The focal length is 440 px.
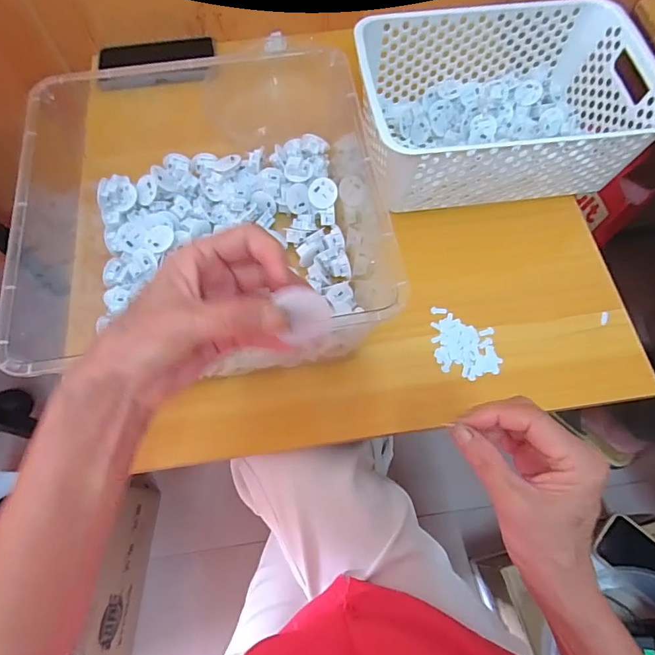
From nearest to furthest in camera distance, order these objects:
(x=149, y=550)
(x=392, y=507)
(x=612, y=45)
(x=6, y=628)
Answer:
(x=6, y=628)
(x=392, y=507)
(x=612, y=45)
(x=149, y=550)

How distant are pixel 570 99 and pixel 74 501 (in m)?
0.685

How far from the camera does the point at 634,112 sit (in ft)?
1.625

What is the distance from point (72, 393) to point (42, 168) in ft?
1.255

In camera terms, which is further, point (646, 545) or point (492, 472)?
point (646, 545)

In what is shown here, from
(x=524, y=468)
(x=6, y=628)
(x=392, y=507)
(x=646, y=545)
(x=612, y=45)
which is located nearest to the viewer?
(x=6, y=628)

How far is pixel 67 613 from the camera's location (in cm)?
23.9

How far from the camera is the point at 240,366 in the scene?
425mm

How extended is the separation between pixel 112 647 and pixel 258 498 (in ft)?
1.627

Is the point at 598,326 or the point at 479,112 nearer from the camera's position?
the point at 598,326

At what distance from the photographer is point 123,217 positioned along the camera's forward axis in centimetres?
49.1

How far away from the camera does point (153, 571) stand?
83.0cm

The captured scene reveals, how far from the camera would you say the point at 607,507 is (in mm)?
818

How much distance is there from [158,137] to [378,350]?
1.281 feet

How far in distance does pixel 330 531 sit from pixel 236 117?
506 millimetres

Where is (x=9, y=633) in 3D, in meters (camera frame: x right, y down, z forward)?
(-0.158, 0.152, 0.217)

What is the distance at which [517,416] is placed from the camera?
25.8 centimetres

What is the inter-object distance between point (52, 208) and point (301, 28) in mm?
438

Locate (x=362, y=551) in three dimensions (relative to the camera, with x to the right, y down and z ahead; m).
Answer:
(0.032, 0.209, 0.412)

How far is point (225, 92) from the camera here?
594 mm

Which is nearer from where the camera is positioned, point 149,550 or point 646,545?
point 646,545

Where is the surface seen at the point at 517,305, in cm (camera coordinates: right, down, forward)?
(21.2, -2.5, 49.5)

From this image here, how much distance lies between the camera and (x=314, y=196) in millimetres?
496
